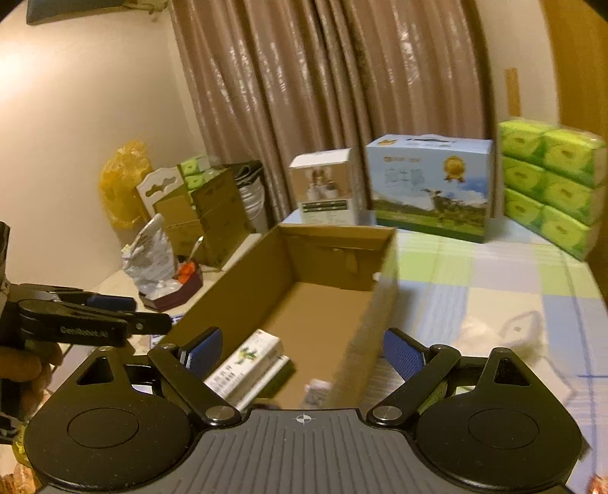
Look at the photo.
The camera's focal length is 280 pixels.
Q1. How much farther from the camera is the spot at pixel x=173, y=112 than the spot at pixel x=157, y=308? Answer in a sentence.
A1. The extra depth of the spot at pixel x=173, y=112 over the spot at pixel x=157, y=308 is 1.9 ft.

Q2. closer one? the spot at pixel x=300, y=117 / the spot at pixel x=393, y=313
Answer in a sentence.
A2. In the comparison between the spot at pixel x=300, y=117 and the spot at pixel x=393, y=313, the closer to the camera is the spot at pixel x=393, y=313.

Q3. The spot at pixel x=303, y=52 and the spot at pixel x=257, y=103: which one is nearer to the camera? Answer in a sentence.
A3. The spot at pixel x=303, y=52 and the spot at pixel x=257, y=103 differ in depth, and the closer of them is the spot at pixel x=303, y=52.

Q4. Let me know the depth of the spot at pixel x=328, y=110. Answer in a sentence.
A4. The estimated depth of the spot at pixel x=328, y=110 from the camera is 4.4 ft.

